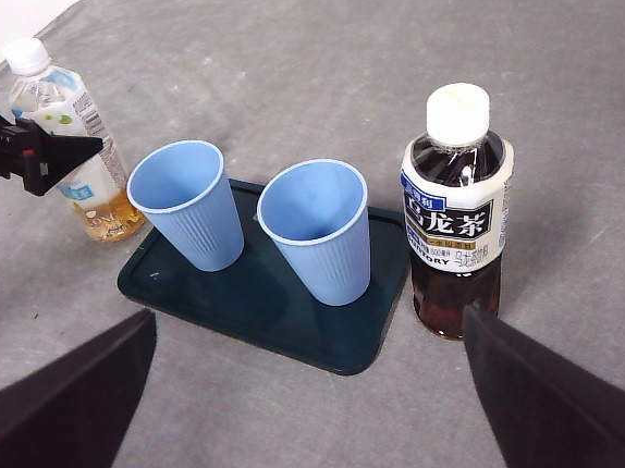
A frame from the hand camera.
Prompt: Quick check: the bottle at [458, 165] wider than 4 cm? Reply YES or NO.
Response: YES

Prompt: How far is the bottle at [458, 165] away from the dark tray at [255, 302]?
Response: around 24.1 cm

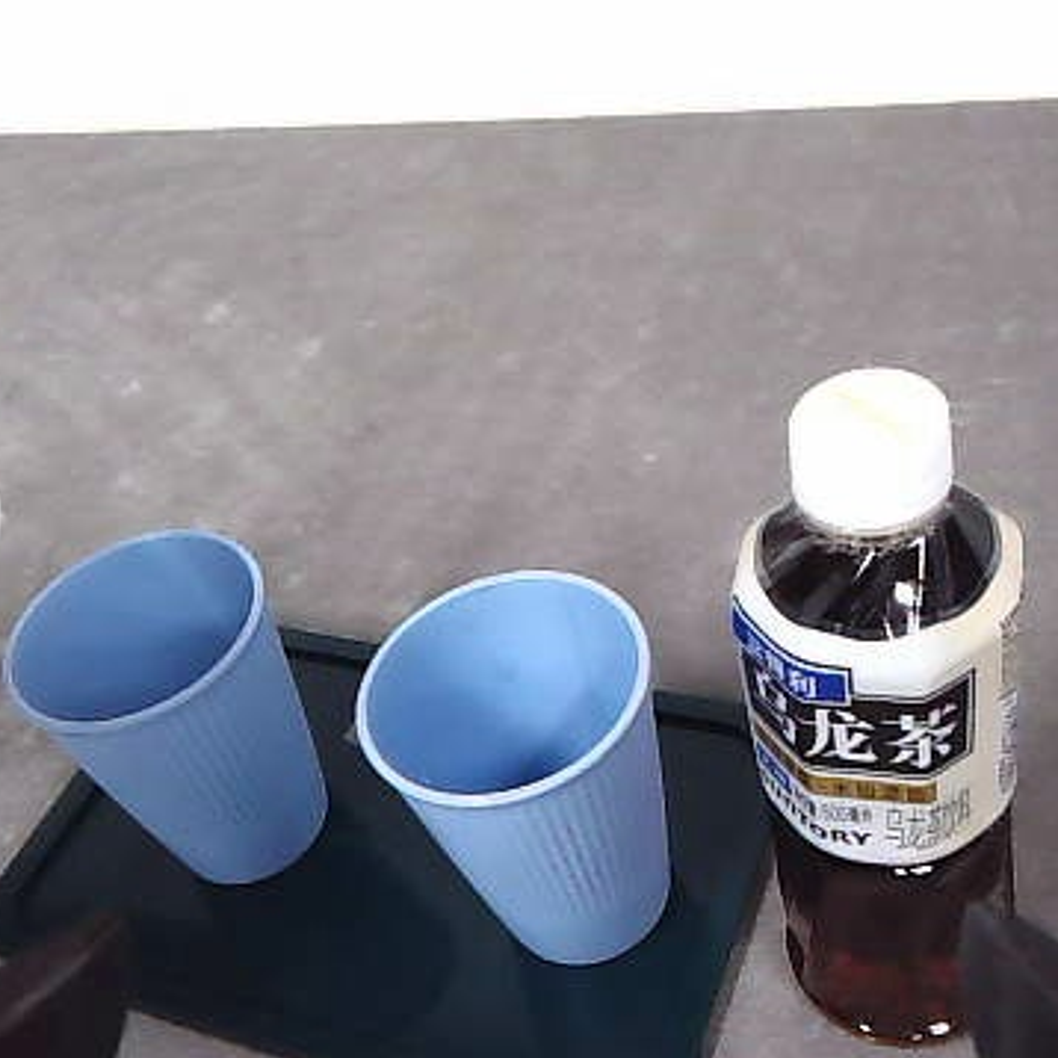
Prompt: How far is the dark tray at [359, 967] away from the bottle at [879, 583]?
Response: around 24.1 cm

